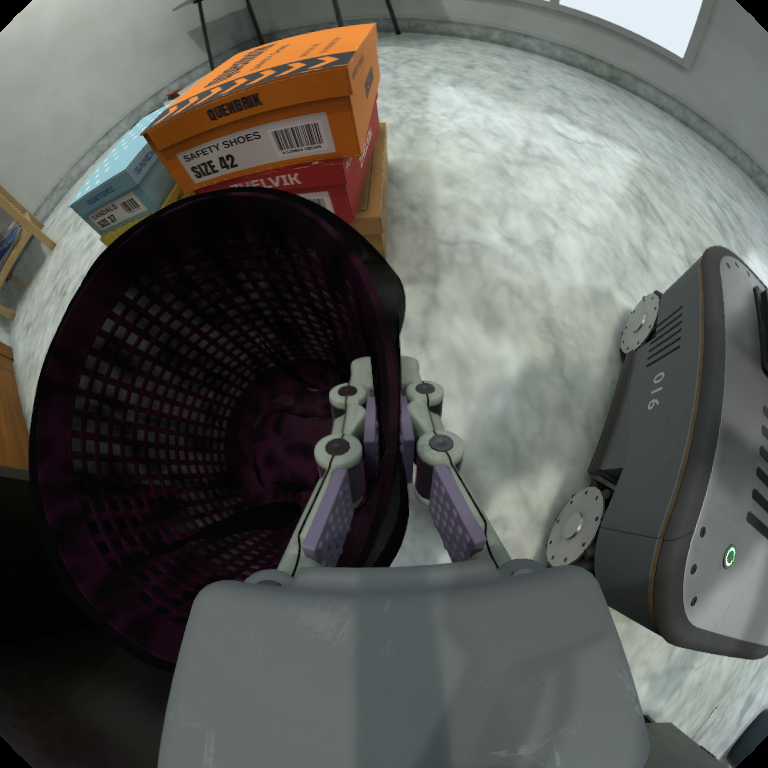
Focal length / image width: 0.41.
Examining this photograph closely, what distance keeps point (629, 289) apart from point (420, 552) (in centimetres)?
59.3

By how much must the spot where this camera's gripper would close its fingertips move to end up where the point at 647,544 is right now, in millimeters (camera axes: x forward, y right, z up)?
(24, 209, -123)

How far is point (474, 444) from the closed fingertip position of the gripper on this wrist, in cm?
30.8

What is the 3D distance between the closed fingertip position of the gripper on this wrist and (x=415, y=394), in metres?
0.024

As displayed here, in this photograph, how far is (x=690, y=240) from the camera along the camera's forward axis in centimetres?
48.1

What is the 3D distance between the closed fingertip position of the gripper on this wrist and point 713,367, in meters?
0.292

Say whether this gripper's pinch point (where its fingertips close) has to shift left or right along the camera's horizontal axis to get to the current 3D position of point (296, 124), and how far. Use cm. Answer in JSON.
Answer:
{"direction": "left", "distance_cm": 9.5}

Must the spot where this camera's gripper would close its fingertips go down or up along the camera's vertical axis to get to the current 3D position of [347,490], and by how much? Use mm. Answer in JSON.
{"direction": "down", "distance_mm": 25}

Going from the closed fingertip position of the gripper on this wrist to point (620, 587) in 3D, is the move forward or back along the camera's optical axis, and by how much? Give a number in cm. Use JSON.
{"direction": "forward", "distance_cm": 4.2}

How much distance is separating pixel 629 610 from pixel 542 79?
1734mm

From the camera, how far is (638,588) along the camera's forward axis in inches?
6.14

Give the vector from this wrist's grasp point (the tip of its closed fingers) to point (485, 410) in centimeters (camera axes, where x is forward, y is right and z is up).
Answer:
(28.3, 14.1, -3.2)

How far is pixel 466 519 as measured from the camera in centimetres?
7.1

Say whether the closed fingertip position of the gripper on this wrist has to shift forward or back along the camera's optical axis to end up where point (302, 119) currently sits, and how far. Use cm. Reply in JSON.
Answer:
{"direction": "forward", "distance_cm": 10.1}

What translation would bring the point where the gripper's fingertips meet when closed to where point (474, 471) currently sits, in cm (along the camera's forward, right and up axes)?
(26.1, 12.1, -11.3)

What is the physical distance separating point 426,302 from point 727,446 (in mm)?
441

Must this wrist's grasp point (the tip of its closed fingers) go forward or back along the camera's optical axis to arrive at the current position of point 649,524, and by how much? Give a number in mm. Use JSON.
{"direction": "forward", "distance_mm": 33}

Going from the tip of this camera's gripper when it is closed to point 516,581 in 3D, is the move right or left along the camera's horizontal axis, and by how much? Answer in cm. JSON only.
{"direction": "right", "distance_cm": 2.2}

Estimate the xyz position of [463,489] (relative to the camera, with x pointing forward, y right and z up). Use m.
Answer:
(0.079, 0.021, -0.028)

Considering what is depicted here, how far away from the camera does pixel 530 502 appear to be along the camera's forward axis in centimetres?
37.9
